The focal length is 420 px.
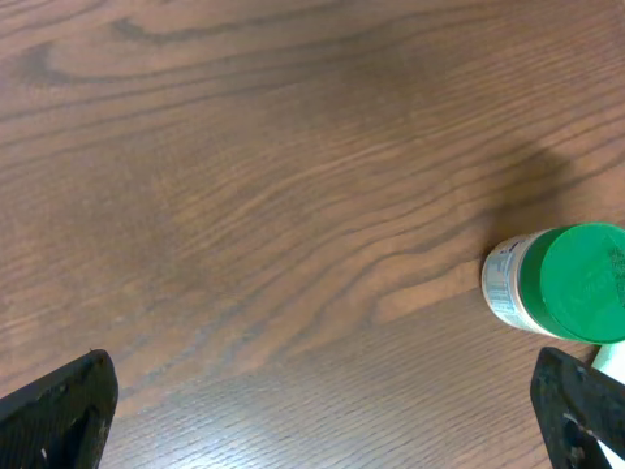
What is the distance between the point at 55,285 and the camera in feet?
1.01

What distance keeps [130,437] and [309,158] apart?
0.778ft

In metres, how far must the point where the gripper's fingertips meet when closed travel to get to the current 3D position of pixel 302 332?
0.21

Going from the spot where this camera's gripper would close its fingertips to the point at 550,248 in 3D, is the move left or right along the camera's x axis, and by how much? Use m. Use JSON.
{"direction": "right", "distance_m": 0.129}

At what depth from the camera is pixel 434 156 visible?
0.32m

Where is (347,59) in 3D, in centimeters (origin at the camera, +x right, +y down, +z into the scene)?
(2.7, -13.7, 32.9)

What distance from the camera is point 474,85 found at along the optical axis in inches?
12.85

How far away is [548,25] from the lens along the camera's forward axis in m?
0.33

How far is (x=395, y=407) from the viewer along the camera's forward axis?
0.983 feet

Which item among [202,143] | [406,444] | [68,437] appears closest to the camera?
[68,437]

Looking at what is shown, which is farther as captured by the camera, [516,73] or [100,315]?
[516,73]

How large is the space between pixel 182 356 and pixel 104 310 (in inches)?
2.61

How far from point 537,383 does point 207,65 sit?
1.036ft

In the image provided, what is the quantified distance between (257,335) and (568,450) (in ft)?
0.79

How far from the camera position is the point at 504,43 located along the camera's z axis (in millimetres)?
330

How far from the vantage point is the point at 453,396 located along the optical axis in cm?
30.0

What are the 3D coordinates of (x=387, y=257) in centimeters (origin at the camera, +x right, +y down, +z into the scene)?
(5.5, 1.7, 31.1)

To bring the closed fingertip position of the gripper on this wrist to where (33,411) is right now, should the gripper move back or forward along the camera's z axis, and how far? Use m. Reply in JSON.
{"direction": "back", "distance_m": 0.025}

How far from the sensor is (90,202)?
316 mm

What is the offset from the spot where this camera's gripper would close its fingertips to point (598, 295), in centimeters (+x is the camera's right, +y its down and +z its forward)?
(15.3, -0.2, 12.9)

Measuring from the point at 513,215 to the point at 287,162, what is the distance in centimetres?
17.5

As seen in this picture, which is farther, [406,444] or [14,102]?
[14,102]

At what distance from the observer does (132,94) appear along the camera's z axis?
1.069ft

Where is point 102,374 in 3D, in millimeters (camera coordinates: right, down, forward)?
(-45, 30, 91)

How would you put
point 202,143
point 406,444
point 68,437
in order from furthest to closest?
point 202,143
point 406,444
point 68,437

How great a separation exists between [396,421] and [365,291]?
0.309 ft
